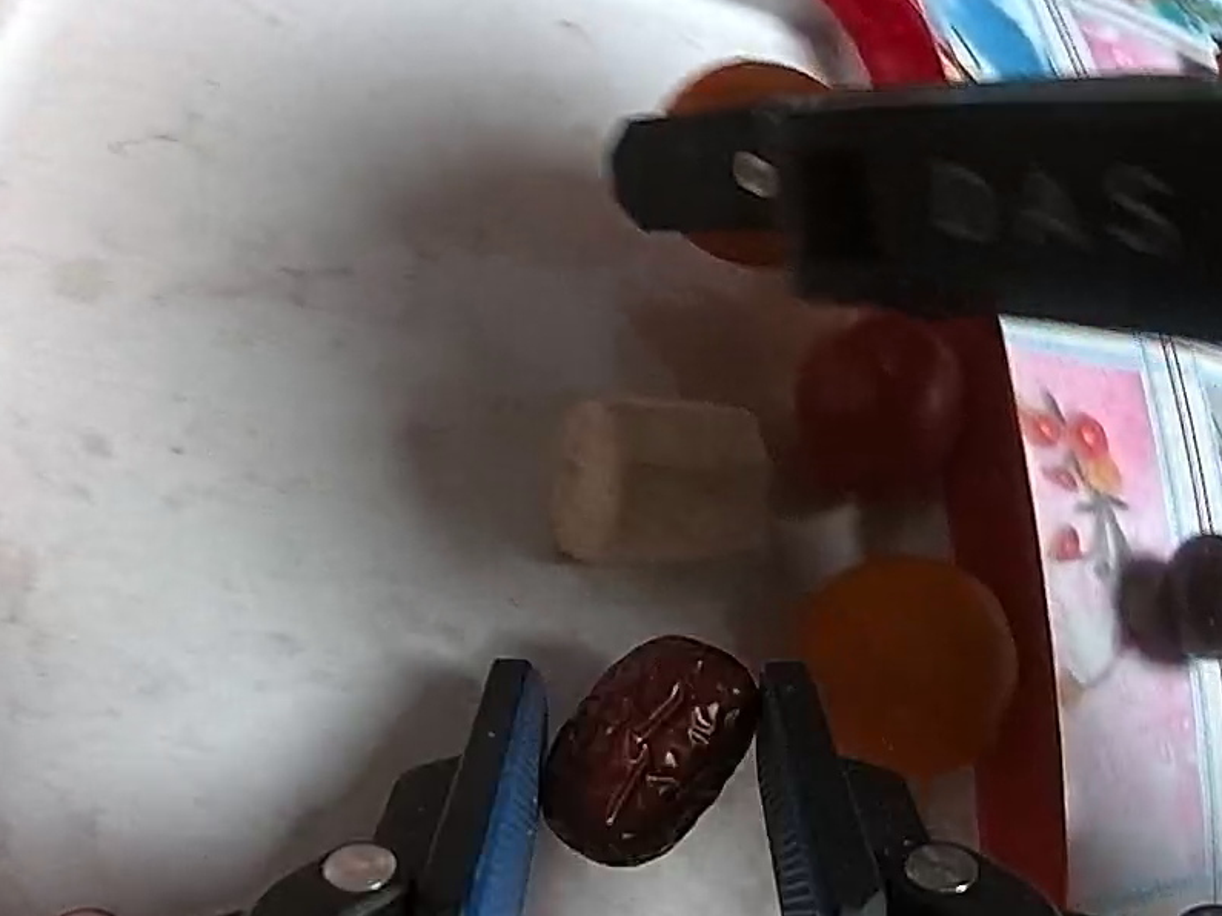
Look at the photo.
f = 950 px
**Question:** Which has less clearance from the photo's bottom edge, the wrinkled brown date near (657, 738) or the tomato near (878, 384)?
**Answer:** The wrinkled brown date

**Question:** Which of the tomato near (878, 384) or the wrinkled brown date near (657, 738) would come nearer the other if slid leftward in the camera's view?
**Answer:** The tomato

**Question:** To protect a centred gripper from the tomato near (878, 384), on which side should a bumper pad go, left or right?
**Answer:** Right

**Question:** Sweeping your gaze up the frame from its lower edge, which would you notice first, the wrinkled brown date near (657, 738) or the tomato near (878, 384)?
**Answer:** The wrinkled brown date

